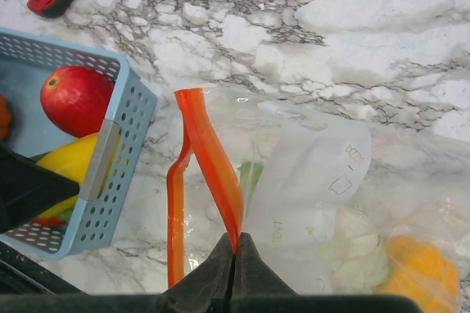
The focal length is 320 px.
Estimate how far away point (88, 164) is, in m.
0.303
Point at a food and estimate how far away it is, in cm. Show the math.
Location: (74, 94)
Opposite edges: (63, 130), (84, 67)
Apparent size = √((84 - 63)² + (130 - 67)²) = 66 px
Physical size ≈ 7.1 cm
Depth = focal length · physical size / apparent size = 320 · 7.1 / 66 = 34.4 cm
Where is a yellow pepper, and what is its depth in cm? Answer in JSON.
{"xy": [424, 278], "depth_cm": 28.1}
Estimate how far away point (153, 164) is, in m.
0.382
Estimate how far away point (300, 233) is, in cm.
32.5
